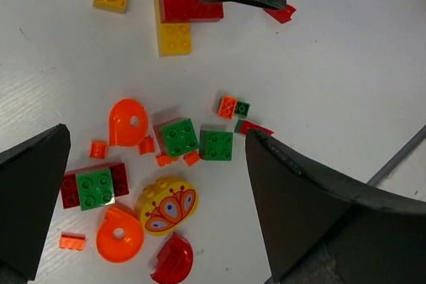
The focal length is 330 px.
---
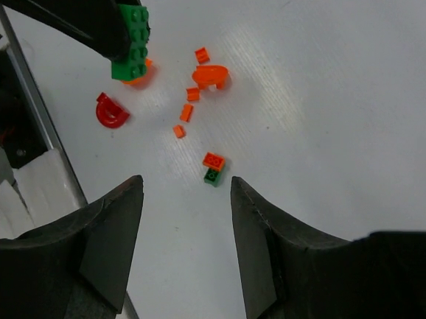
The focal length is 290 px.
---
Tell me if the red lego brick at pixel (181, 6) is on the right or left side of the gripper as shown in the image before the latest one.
right
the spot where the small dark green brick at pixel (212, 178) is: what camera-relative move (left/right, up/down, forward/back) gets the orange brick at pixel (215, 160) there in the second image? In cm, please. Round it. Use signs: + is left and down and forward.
[0, 2, 0]
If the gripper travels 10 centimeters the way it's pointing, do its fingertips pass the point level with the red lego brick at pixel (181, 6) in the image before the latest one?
no
